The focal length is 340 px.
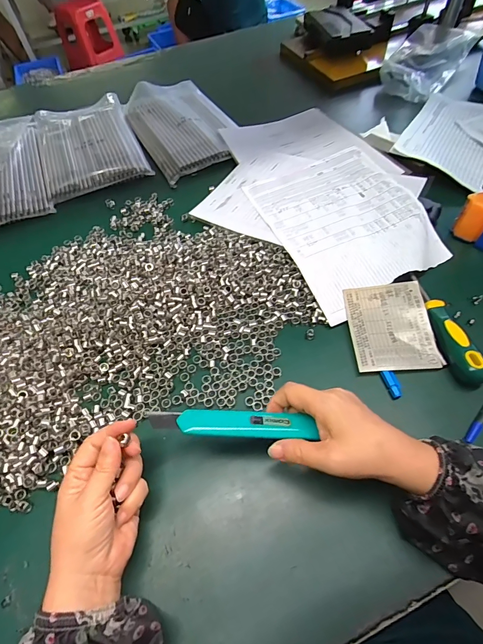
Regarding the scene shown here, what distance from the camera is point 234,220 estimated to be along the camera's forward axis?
1.720ft

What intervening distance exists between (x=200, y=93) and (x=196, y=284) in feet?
1.902

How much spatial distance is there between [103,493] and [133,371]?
0.491ft

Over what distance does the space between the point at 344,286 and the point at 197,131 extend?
46.3 cm

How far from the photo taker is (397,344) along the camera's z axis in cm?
38.9

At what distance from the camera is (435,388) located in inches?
14.67

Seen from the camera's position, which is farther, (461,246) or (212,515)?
(461,246)

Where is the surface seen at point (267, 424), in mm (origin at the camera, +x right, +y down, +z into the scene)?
(23, 89, 297)

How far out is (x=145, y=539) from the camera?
1.019 ft

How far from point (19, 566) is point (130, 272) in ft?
1.086

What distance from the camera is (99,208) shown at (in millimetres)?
589

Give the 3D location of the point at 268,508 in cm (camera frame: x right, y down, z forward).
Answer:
(2.5, 17.3, 31.7)

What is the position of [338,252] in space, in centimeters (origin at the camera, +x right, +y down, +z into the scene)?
(13.0, -9.3, 45.8)

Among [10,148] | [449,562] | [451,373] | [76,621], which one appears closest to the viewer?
[76,621]

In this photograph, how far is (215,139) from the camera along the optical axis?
65.2 centimetres

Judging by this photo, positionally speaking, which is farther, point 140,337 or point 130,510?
point 140,337

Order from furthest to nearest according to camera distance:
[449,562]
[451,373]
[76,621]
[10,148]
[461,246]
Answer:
[10,148] > [461,246] > [451,373] > [449,562] > [76,621]

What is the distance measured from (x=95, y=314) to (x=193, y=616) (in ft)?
1.058

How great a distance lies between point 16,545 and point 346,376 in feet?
1.195

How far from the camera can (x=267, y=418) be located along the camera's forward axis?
30.1 centimetres

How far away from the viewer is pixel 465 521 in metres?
0.248

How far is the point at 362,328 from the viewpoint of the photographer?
0.402m

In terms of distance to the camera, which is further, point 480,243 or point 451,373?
point 480,243
